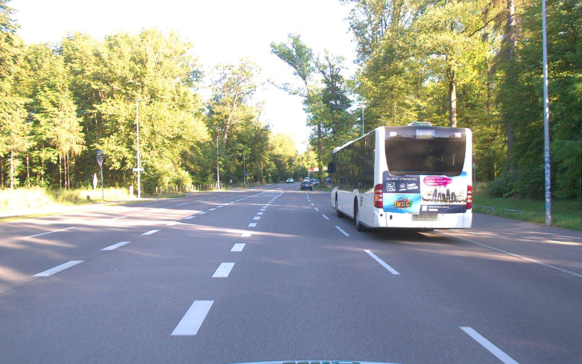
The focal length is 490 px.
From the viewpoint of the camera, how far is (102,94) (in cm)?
5621

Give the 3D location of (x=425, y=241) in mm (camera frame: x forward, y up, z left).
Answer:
(12654, -1534, -3346)

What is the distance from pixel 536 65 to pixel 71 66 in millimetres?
47806

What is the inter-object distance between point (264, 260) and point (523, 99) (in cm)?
2452

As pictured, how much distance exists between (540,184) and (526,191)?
3.43 m

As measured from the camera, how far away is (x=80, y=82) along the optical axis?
51.7 metres

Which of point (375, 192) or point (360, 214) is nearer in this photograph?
point (375, 192)

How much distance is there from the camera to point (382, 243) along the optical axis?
40.2 feet

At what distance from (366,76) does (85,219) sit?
58.9 metres

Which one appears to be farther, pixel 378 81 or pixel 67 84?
pixel 378 81

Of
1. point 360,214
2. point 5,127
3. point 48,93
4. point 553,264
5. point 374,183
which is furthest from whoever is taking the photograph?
point 48,93

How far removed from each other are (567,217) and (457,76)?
117 feet

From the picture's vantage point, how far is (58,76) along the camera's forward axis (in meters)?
51.2

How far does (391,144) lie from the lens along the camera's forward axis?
1163 centimetres

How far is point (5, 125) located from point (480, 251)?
2403 cm

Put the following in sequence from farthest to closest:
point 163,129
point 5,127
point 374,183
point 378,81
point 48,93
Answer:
1. point 378,81
2. point 48,93
3. point 163,129
4. point 5,127
5. point 374,183

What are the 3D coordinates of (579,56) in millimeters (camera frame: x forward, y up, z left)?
(21445, 5120, -12427)

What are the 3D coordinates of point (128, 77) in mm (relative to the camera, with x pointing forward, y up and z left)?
(47375, 9397, 16132)

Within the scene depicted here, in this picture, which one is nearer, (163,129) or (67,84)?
(163,129)

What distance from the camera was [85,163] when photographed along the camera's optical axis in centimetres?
6738

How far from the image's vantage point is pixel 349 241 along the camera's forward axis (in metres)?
12.7

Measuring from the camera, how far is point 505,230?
15594mm

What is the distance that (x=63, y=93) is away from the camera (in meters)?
44.5
